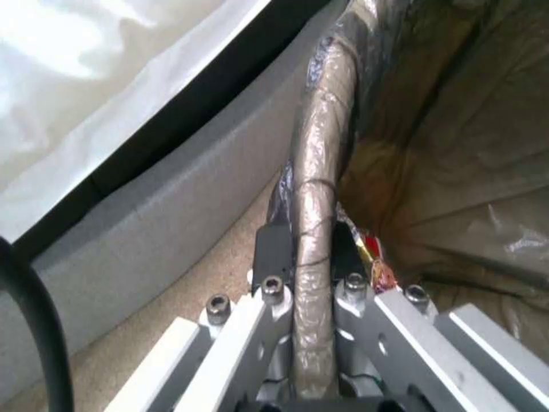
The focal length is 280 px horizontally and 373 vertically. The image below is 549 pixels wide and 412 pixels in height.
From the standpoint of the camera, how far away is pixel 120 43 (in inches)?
8.99

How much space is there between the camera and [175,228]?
1.539 feet

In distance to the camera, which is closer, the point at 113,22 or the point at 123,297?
the point at 113,22

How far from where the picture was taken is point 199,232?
1.700ft

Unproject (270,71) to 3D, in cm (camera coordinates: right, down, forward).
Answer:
(-0.4, -16.2, 44.8)

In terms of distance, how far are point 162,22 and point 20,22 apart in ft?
0.320

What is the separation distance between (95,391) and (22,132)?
1.205 ft

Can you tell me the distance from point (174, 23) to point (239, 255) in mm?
365

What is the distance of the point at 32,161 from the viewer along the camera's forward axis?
23.1 centimetres

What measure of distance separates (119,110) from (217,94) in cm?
15.1

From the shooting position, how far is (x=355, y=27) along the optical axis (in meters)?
0.118

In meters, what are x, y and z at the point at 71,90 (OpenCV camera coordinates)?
(-0.161, -0.070, 0.222)

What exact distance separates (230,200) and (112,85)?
1.008 feet

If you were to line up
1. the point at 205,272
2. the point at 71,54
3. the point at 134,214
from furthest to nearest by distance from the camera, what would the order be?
the point at 205,272 > the point at 134,214 > the point at 71,54

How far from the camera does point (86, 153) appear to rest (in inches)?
10.19

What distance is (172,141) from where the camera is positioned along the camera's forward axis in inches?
15.06

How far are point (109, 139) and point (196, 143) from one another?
0.521 feet

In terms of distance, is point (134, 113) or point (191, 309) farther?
point (191, 309)

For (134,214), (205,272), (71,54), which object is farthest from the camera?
(205,272)

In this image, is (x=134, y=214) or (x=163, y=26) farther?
(x=134, y=214)

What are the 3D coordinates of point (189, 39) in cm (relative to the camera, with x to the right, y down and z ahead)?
(-8.2, -12.3, 27.3)

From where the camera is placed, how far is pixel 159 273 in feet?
1.639

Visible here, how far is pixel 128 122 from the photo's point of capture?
27.3 cm
